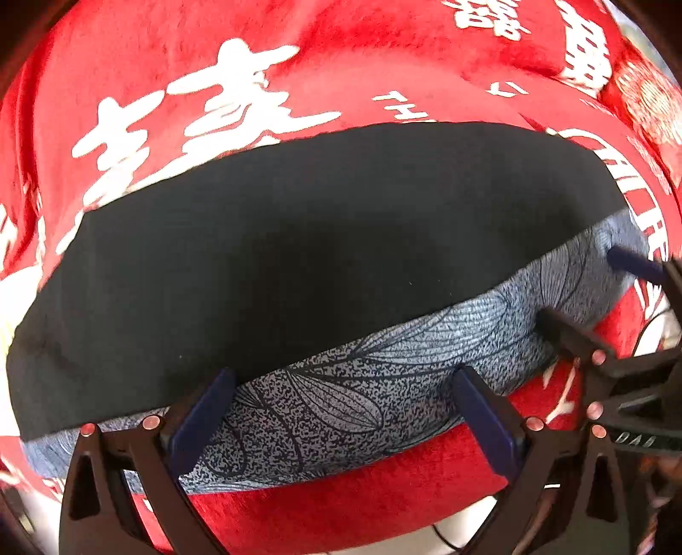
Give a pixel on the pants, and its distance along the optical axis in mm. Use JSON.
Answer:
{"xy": [323, 255], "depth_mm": 118}

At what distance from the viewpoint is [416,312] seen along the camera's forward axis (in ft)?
0.361

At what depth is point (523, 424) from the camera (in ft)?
0.204

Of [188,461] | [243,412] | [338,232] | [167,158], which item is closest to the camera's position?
[188,461]

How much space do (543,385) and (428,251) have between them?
109 mm

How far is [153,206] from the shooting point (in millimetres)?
133

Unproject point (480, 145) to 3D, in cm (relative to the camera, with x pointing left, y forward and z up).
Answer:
(-9.1, 13.8, 9.6)

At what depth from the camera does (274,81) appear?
0.810 ft

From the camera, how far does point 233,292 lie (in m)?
0.115

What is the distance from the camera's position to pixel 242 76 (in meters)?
0.239

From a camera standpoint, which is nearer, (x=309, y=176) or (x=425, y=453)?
(x=425, y=453)

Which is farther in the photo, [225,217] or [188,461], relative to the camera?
[225,217]

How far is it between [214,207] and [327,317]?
89mm

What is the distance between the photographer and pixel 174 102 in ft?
0.741

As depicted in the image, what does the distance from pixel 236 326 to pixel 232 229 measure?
5.0cm

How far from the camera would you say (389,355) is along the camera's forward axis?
0.104m

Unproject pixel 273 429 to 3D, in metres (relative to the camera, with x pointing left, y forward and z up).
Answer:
(0.028, 0.093, -0.056)

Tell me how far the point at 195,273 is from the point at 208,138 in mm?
171
